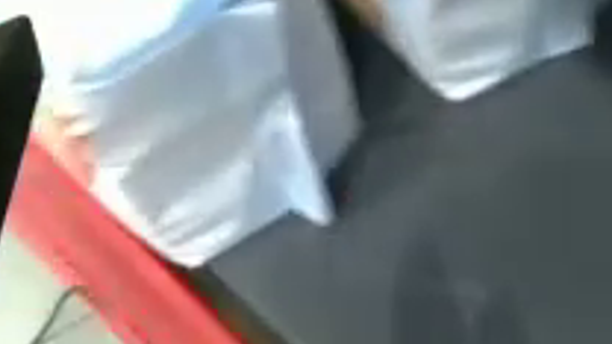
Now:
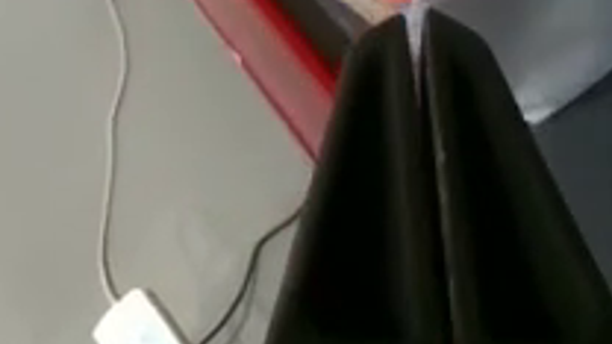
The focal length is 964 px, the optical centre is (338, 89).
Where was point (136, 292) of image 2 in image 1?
out of view
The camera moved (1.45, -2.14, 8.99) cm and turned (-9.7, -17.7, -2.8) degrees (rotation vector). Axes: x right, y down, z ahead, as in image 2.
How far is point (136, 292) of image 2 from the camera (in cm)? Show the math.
In image 1: out of view, so can't triangulate
Depth ≈ 127.5 cm
